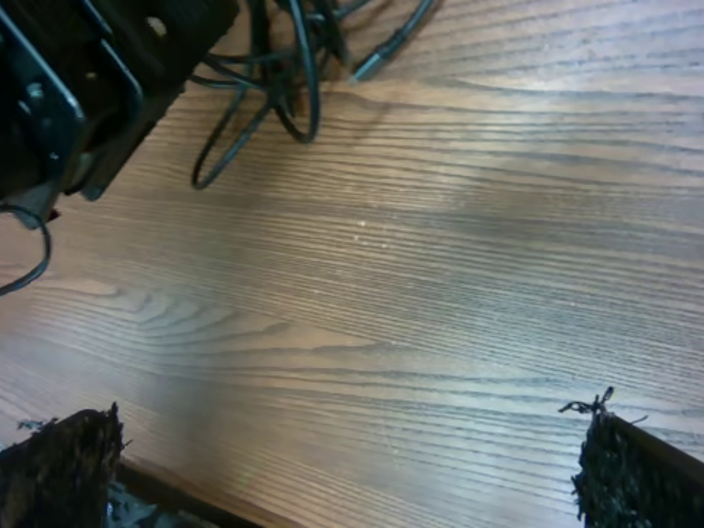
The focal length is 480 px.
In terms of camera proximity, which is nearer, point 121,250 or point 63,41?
point 63,41

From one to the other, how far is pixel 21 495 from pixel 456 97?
0.810 ft

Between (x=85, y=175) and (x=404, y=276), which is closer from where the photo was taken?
(x=85, y=175)

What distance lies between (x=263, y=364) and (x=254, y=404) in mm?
41

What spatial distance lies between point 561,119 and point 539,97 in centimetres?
1.6

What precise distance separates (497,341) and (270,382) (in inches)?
7.16

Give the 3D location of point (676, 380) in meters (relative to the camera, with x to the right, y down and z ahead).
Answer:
(0.167, 0.060, 0.241)

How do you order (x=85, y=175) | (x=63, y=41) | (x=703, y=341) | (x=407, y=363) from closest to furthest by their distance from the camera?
1. (x=63, y=41)
2. (x=85, y=175)
3. (x=703, y=341)
4. (x=407, y=363)

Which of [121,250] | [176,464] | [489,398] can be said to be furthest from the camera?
[176,464]

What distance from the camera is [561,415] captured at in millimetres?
273

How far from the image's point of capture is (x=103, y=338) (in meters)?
0.46

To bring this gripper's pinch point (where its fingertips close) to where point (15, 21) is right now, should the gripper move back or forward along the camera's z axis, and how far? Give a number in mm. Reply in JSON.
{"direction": "forward", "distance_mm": 30}

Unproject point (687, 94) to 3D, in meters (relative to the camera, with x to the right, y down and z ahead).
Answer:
(0.150, -0.076, 0.209)

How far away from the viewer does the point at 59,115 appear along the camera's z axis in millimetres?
138

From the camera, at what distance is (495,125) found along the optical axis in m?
0.25

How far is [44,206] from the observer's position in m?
0.18

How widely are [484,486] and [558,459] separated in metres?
0.05

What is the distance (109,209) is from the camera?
0.41 m

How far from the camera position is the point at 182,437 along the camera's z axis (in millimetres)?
442

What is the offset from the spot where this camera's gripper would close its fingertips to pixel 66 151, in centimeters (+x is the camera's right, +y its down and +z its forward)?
(-8.9, -6.9, 5.2)

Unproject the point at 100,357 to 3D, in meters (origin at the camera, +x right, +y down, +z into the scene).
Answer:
(-0.249, 0.092, 0.470)

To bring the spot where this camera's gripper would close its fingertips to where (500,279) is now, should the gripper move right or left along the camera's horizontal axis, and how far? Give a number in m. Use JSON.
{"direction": "right", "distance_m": 0.084}

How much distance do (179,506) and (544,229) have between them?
412 millimetres

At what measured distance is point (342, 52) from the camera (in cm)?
27.7

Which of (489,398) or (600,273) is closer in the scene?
(600,273)

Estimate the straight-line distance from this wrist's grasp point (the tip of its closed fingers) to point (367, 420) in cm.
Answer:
25.6

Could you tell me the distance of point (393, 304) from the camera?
30.5 centimetres
